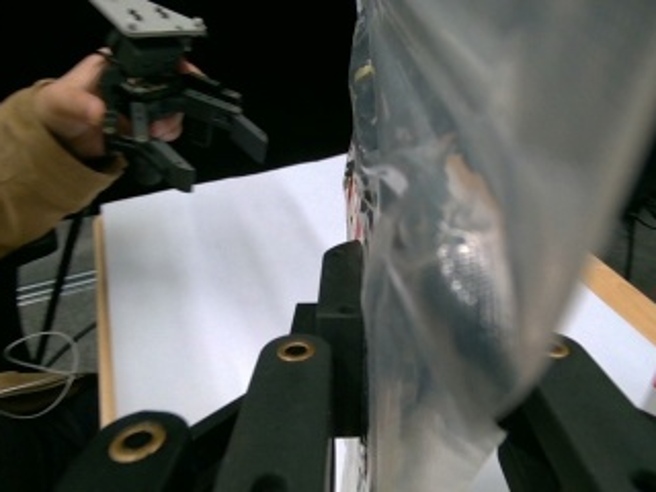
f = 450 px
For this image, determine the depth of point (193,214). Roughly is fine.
Roughly 61 centimeters from the viewpoint.
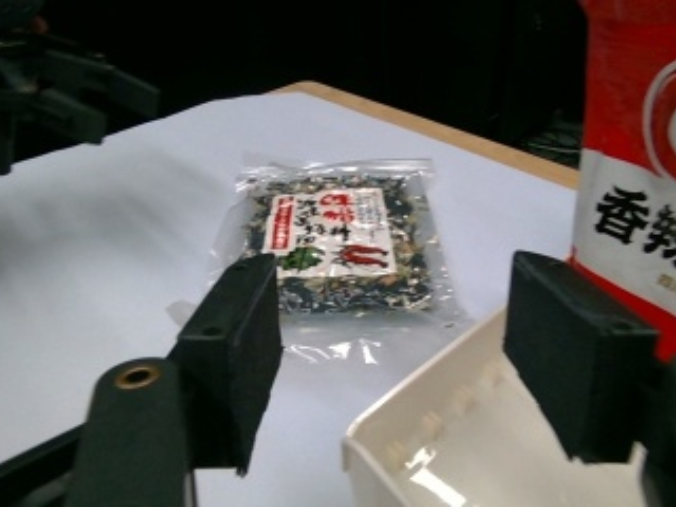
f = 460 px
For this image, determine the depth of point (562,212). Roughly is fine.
Roughly 40 centimeters from the viewpoint.
